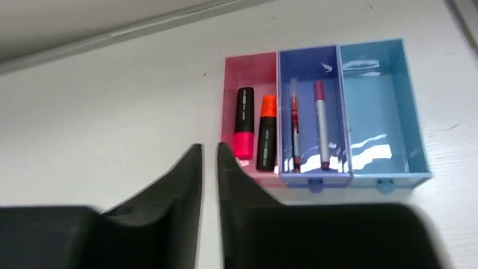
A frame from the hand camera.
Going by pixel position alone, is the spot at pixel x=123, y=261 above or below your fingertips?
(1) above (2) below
(2) below
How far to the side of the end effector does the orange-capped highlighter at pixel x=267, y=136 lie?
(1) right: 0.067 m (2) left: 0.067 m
(1) right: 0.067 m
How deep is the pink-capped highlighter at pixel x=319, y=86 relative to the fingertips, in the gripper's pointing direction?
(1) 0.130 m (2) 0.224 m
(2) 0.224 m
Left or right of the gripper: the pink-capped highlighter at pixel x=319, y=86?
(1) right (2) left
(1) right
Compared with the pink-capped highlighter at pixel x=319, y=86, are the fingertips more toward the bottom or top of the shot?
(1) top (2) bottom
(2) bottom
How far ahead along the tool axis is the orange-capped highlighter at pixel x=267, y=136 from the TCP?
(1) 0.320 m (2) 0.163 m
(2) 0.163 m
